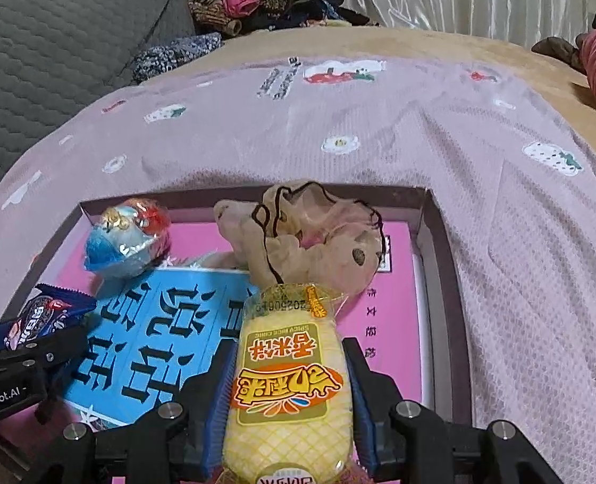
Q: Now determine: pixel 231,98 or pixel 286,414, which is farther from the camera?
A) pixel 286,414
B) pixel 231,98
A: B)
Q: Now determine: the yellow snack pack at 287,392 or pixel 144,210, which is farther from the camera?
A) the yellow snack pack at 287,392
B) pixel 144,210
A: B)
Q: Now determine: pixel 94,118 or pixel 24,234, which is farther from the camera?
A) pixel 24,234
B) pixel 94,118
A: B)
Q: Now determine: pixel 460,203 or pixel 27,120, which is farther from the camera?
A) pixel 460,203
B) pixel 27,120
A: B)
Q: What is the distance between the yellow snack pack at 287,392 and pixel 231,98, measured point to point?
A) 462 mm
B) 301 mm
A: A)
Q: Please estimate how far pixel 144,210 lies from pixel 94,118.
A) 507 mm
B) 270 mm
A: A)
